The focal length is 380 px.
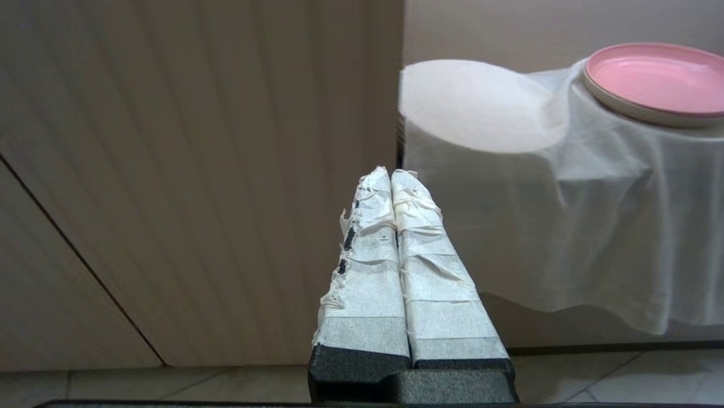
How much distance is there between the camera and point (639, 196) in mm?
474

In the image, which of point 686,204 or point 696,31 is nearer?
point 686,204

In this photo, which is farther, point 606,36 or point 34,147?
point 606,36

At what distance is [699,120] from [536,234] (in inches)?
9.35

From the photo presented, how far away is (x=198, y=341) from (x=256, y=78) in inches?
19.22

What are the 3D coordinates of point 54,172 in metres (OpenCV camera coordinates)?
(-0.327, -0.034, 0.399)

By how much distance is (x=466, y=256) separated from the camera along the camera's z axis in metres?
0.52

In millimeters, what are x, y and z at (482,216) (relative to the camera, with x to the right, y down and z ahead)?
(149, 16, 475)

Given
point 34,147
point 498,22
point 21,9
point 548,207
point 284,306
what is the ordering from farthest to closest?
1. point 498,22
2. point 284,306
3. point 548,207
4. point 34,147
5. point 21,9

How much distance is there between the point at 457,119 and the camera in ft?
1.60

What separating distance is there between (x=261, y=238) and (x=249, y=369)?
39.0 cm

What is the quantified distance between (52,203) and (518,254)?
0.57 metres

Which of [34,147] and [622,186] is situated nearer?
[34,147]

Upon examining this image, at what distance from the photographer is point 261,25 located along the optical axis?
308 mm

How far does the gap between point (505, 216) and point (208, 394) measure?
24.73 inches

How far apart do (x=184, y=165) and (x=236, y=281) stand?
0.651 ft

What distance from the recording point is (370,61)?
0.33m

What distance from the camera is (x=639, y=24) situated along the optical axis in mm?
662

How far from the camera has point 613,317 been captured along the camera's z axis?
2.182 feet

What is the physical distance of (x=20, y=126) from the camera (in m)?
0.36

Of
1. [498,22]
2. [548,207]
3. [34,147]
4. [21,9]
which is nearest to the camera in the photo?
[21,9]

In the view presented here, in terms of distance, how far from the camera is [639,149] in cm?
47.3

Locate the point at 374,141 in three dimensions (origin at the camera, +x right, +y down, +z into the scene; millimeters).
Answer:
(12, -63, 386)
